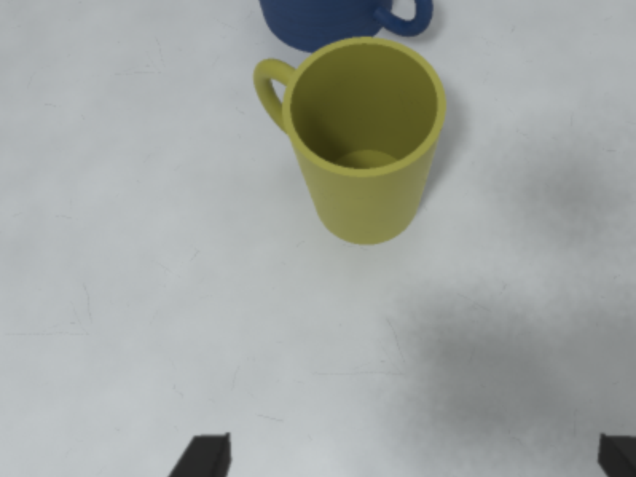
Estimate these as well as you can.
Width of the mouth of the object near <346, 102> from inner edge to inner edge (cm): 6
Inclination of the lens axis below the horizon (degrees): 68
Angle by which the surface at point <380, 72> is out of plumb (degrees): 3
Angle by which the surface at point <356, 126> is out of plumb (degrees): 3
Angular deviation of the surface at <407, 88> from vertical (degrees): 3
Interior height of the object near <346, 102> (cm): 9
